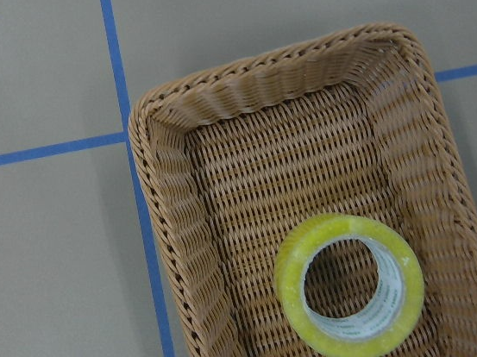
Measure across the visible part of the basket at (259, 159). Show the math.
Real size ≈ 24.5 cm
Opposite edges: (166, 266), (466, 180)
Size in the image = √((466 − 166)² + (266 − 180)²) = 312 px
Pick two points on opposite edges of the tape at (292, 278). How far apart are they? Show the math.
Real size ≈ 11.6 cm
Opposite edges: (275, 284), (423, 284)
Size in the image = 423 − 275 = 148 px
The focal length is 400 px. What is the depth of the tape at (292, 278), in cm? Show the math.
Depth = focal length × real size / size in the image = 400 × 11.6 / 148 = 31.4 cm
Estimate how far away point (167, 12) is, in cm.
38.8
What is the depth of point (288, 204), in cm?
36.8
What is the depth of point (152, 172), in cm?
32.3
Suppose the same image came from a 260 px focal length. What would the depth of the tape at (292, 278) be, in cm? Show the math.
Depth = focal length × real size / size in the image = 260 × 11.6 / 148 = 20.4 cm
